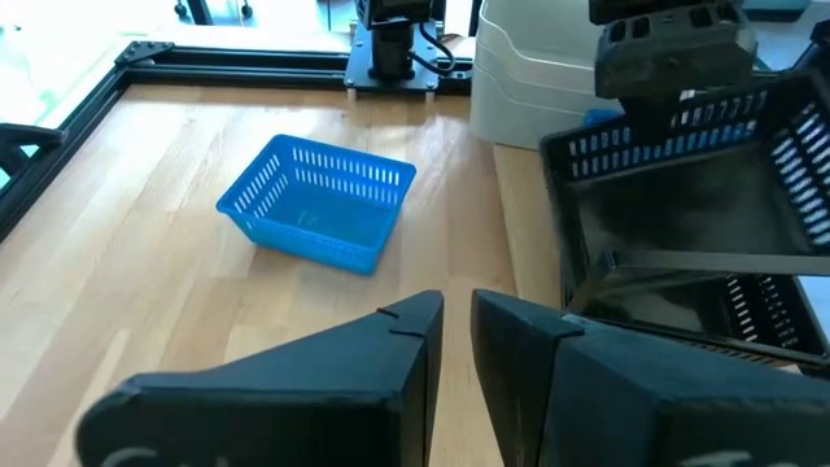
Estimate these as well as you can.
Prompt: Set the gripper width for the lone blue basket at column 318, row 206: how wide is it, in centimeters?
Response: 16.1 centimeters.

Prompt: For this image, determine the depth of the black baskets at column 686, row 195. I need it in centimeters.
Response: 35.0 centimeters.

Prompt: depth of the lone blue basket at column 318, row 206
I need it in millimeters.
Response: 466 millimeters.

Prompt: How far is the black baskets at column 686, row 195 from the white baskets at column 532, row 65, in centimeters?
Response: 18.0 centimeters.

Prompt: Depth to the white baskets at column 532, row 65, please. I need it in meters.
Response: 0.397 meters.

